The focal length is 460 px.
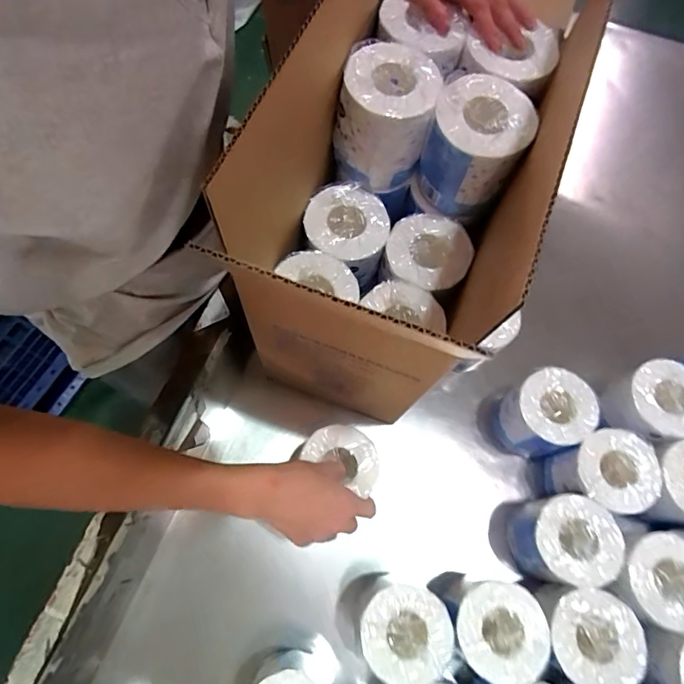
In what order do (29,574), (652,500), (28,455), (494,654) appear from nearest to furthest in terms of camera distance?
1. (28,455)
2. (494,654)
3. (652,500)
4. (29,574)

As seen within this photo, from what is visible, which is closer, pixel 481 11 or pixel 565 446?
pixel 481 11

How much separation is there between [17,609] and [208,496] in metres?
1.287

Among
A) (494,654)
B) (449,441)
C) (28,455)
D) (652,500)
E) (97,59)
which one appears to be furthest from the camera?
(449,441)

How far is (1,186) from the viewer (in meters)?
0.197

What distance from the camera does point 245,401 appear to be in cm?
65.7

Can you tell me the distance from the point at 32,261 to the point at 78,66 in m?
0.182

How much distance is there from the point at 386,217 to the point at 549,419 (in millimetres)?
316

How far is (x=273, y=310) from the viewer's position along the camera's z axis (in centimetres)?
42.4

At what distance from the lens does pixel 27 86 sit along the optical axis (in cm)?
18.3

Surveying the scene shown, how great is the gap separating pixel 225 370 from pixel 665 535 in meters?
0.583

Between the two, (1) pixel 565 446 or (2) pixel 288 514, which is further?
(1) pixel 565 446

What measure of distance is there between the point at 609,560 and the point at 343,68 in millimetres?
590

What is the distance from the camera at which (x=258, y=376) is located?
67.2cm

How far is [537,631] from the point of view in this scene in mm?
485

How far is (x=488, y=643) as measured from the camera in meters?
0.482

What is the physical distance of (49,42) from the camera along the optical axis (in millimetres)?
181

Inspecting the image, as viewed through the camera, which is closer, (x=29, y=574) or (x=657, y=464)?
(x=657, y=464)

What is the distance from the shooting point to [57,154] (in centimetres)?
21.0

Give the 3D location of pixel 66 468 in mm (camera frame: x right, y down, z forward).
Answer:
(-202, 93, 340)

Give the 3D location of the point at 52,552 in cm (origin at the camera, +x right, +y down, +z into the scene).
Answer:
(-84.7, 61.6, 135.5)

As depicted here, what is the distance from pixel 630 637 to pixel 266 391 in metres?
0.506

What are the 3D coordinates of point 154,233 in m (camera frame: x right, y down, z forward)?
(-0.143, -0.083, 0.352)
